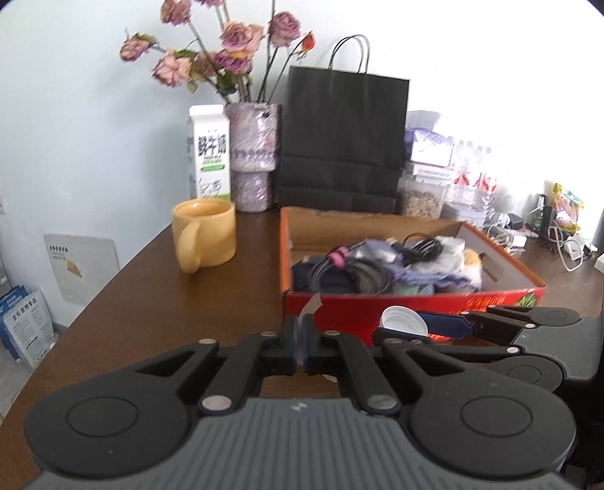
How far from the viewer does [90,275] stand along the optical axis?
84.6 centimetres

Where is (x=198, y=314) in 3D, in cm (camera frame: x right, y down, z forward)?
(-11.4, 7.1, 29.8)

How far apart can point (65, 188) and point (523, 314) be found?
1.16 meters

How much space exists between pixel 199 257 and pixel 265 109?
1.077ft

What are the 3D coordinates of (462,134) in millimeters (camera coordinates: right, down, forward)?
(427, -309, 607)

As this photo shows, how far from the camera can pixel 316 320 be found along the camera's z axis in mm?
235

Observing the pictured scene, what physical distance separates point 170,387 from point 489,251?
460 millimetres

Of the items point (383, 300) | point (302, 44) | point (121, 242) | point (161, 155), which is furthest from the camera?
point (121, 242)

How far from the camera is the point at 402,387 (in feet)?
0.23

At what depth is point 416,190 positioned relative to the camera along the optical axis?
0.57 metres

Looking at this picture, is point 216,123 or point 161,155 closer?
point 216,123

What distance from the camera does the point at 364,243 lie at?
38.4 centimetres

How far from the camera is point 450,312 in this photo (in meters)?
0.25

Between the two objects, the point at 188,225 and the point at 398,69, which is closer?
the point at 188,225

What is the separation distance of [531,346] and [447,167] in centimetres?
51.0

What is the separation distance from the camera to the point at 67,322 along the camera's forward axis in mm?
991

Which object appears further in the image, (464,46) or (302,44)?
(464,46)

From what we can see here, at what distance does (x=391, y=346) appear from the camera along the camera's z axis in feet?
0.30

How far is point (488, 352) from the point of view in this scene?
0.404 feet

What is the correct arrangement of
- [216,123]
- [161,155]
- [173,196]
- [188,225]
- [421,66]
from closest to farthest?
[188,225]
[216,123]
[421,66]
[161,155]
[173,196]

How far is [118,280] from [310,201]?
0.41m

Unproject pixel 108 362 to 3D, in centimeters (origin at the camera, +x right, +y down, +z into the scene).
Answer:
(-18.7, 10.8, 21.4)

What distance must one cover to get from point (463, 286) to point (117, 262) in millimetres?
972
